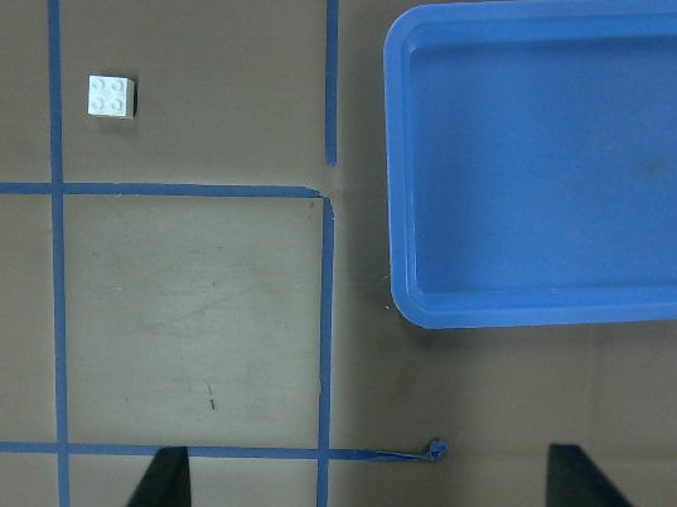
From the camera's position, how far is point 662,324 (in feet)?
1.738

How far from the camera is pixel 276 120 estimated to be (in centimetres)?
50.6

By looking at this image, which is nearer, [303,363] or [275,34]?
[275,34]

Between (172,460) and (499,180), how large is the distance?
0.432m

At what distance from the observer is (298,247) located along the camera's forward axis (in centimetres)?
52.0

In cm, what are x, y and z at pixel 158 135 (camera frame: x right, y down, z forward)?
(-15.8, -10.4, 50.8)

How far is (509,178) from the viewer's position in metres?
0.512

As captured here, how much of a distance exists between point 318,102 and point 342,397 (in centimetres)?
26.6

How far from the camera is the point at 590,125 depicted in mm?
507

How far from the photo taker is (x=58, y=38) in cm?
49.7

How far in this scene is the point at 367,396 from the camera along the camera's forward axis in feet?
1.759

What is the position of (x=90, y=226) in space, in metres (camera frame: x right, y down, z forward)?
(-0.222, -0.024, 0.516)

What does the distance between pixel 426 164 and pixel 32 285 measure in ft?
1.212

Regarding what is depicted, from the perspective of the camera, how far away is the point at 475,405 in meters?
0.538

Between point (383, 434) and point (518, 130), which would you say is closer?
point (518, 130)

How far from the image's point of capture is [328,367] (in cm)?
53.3

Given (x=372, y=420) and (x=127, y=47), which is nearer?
(x=127, y=47)

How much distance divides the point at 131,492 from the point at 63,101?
36.2 cm

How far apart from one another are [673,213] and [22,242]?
57.9cm

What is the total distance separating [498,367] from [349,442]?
152mm

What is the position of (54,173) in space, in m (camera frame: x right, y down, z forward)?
(-0.251, -0.071, 0.510)
